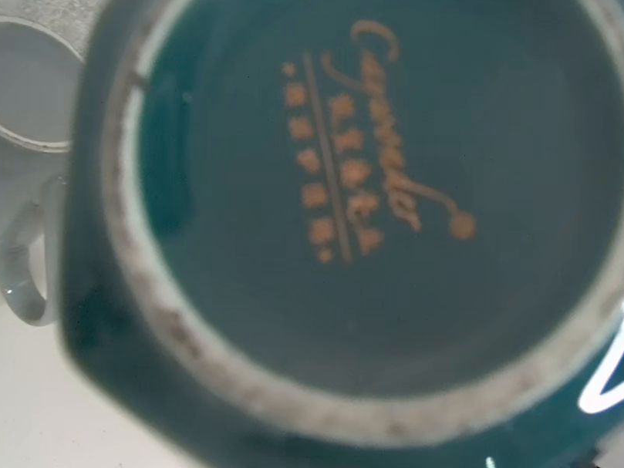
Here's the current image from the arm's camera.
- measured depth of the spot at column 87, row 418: 28.5 cm
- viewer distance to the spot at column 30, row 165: 20.7 cm
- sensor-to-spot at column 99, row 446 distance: 28.4 cm
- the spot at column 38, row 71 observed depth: 21.3 cm
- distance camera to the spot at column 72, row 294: 6.4 cm
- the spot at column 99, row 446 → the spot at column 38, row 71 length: 17.4 cm
